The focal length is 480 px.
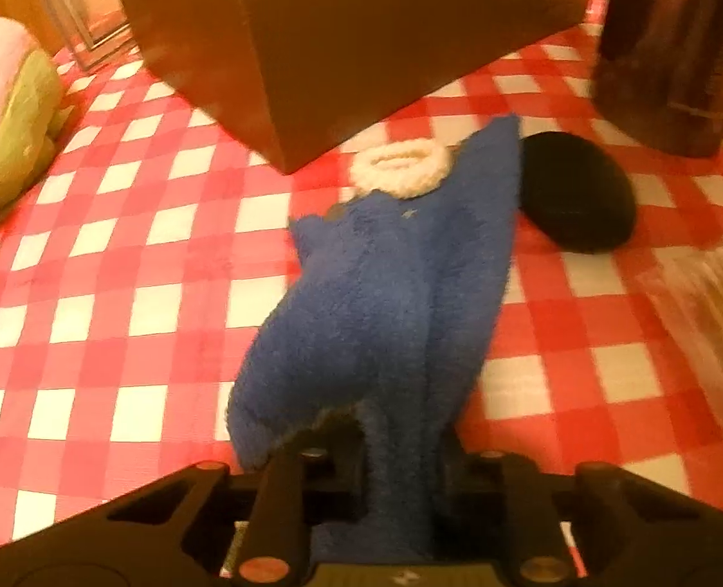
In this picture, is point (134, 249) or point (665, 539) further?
point (134, 249)

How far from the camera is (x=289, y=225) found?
0.771 ft

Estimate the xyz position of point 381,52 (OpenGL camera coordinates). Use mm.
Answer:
(9, 137, -247)

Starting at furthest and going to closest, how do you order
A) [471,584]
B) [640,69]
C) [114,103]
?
1. [114,103]
2. [640,69]
3. [471,584]

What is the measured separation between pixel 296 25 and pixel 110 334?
0.175m

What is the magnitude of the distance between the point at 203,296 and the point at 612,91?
10.90 inches

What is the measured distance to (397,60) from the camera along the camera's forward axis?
259mm

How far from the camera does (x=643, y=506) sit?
0.071m

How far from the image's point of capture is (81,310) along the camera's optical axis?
230mm

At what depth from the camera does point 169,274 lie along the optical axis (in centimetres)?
23.6

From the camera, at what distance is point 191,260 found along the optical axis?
240 millimetres

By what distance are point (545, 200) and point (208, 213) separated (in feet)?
0.593

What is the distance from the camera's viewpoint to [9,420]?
0.197 m

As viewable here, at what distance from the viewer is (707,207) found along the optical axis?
0.753 feet

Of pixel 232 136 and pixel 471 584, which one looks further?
pixel 232 136

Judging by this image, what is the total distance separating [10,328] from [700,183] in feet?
1.412

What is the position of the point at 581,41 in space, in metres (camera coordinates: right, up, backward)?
(0.186, 0.224, -0.344)
